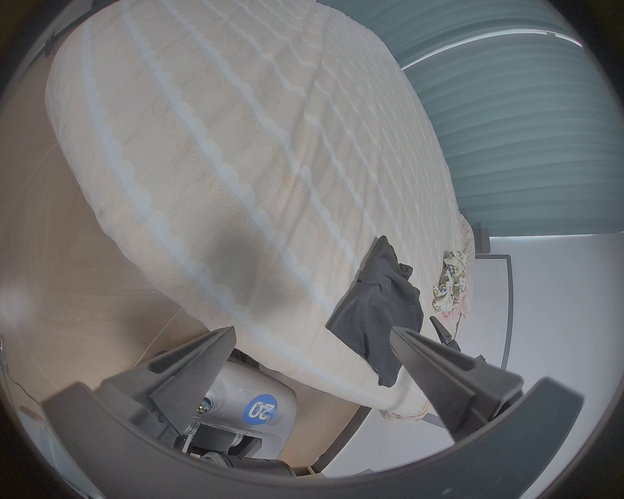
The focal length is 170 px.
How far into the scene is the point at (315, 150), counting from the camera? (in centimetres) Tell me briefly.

It's 20.5 centimetres away.

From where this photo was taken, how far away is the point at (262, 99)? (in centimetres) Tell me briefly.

The depth is 15.8 centimetres.

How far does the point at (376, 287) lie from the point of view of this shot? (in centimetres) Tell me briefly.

I'd say 22.7 centimetres.

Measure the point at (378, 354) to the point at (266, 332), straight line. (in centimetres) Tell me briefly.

The distance is about 20.2 centimetres.

